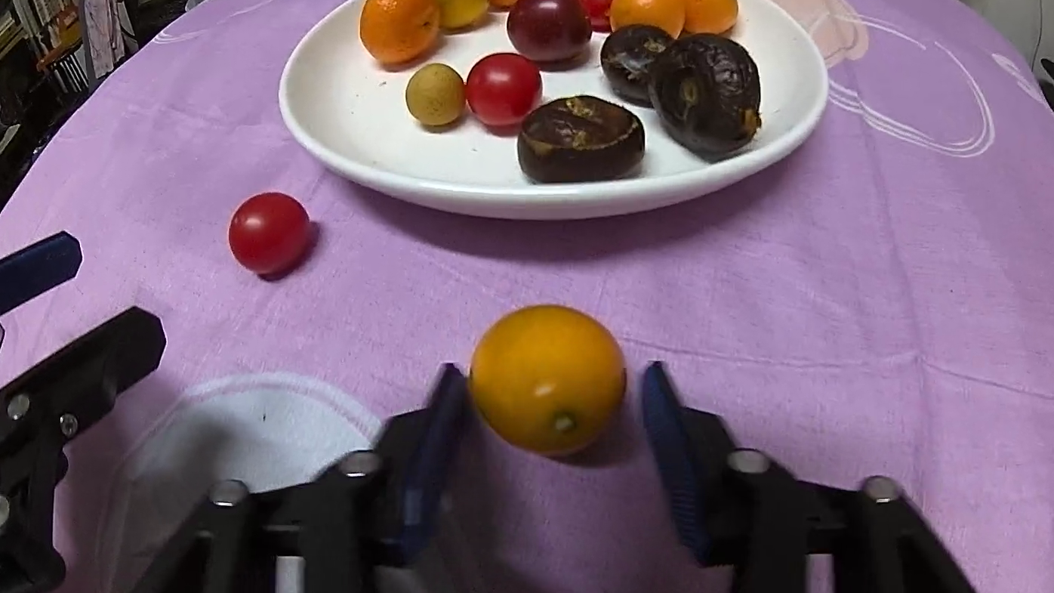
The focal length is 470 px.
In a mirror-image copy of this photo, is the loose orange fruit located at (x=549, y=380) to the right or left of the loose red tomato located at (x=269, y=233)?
Left.
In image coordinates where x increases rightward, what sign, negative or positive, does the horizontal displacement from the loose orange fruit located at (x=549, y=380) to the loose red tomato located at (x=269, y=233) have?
Negative.
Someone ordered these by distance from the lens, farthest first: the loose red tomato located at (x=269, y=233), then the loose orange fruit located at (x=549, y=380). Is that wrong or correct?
Correct.
